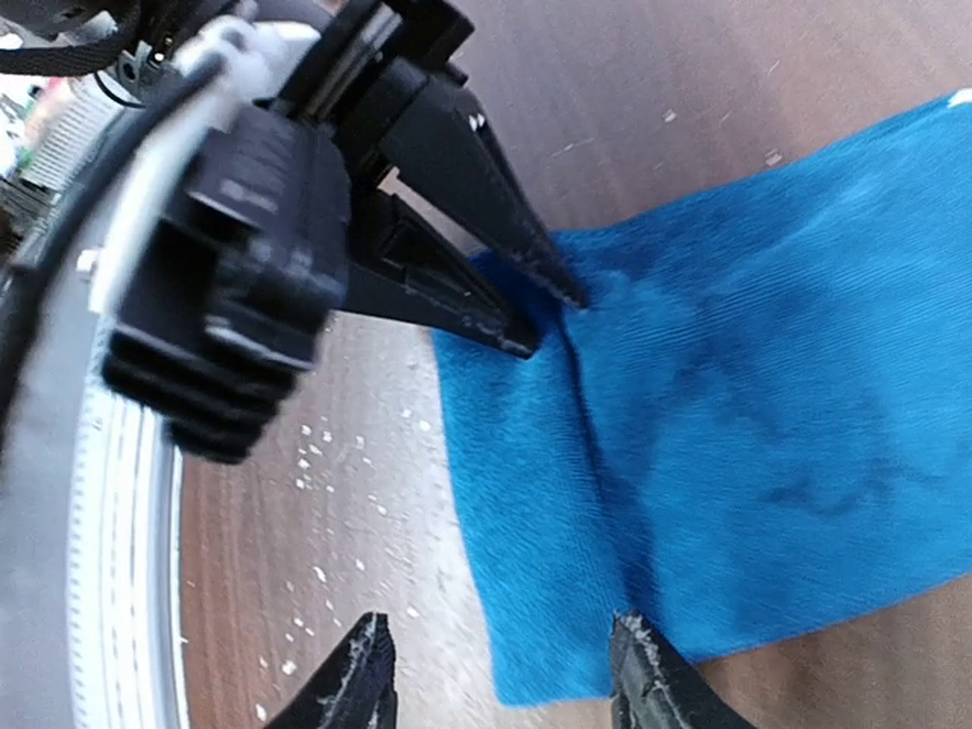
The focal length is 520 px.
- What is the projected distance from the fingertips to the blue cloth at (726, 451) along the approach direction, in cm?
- 5 cm from the fingertips.
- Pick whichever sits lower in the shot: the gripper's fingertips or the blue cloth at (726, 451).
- The gripper's fingertips are lower in the shot.
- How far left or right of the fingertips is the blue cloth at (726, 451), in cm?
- It comes to 6 cm right.
